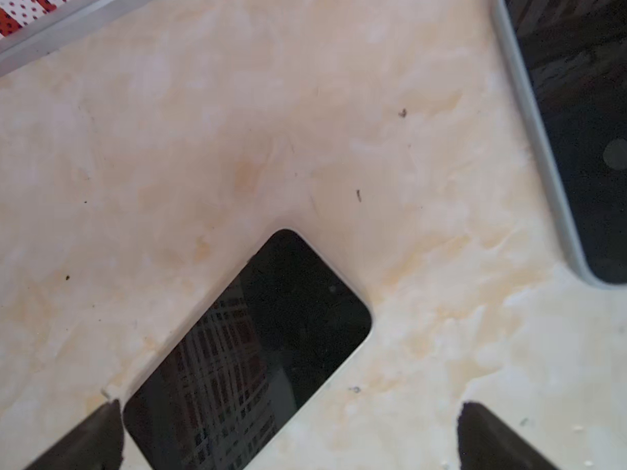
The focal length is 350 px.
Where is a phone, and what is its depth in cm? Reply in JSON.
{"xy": [249, 371], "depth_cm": 18.4}
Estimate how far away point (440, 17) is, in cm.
18.8
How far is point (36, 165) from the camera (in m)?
0.243
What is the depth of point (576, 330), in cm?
15.9
